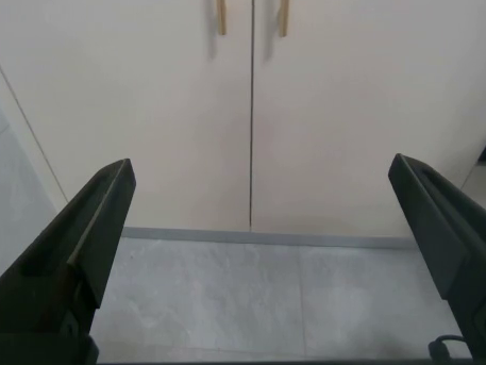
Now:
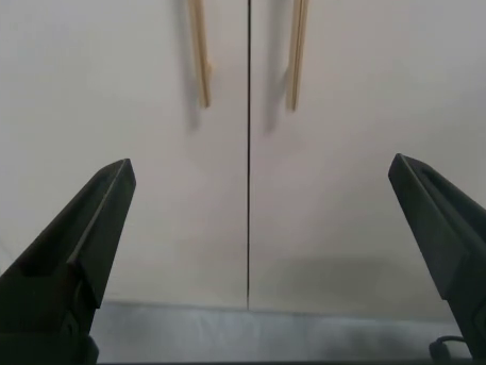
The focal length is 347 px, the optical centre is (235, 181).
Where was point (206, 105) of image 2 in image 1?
[223, 34]
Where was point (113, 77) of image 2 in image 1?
[162, 16]
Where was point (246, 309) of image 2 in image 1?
[248, 233]
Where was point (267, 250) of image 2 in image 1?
[265, 164]
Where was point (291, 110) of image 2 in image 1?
[280, 40]
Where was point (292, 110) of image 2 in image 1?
[281, 40]
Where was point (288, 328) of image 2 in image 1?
[283, 254]
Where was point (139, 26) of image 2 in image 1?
out of view
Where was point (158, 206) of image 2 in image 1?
[185, 124]
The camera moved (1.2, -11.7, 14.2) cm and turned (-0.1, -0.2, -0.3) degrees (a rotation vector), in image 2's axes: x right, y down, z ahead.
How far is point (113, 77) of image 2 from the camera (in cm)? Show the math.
In image 1: (162, 16)
Lens distortion: small
Corrected for the turn = (162, 16) rotated by (0.1, 0.2, 0.3) degrees = (164, 15)
Disparity in y = 15 - 77 = -62 px
Pixels from centre = 15 - 181 = -166 px
Depth = (focal length * move down - pixels from centre * move ahead) / disparity = (347 * (-11.7) - (-166) * 14.2) / (-62) = (-4059.9 - (-2357.2)) / (-62) = -1702.7 / (-62) = 27.5 cm
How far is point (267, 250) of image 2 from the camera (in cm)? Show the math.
In image 1: (265, 164)
Lens distortion: small
Corrected for the turn = (265, 164) rotated by (0.1, 0.2, 0.3) degrees = (266, 164)
Disparity in y = 164 - 250 = -86 px
Pixels from centre = 164 - 181 = -17 px
Depth = (focal length * move down - pixels from centre * move ahead) / disparity = (347 * (-11.7) - (-17) * 14.2) / (-86) = (-4059.9 - (-241.4)) / (-86) = -3818.5 / (-86) = 44.4 cm
